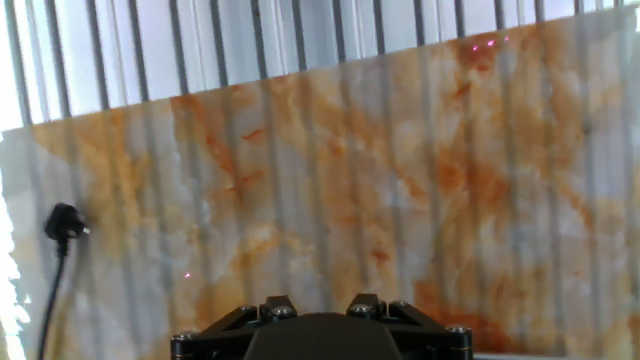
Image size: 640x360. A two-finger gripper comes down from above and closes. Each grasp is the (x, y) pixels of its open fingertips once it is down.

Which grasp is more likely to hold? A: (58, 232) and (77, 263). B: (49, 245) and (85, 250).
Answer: B

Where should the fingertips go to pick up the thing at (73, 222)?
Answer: [[41, 213], [101, 243]]

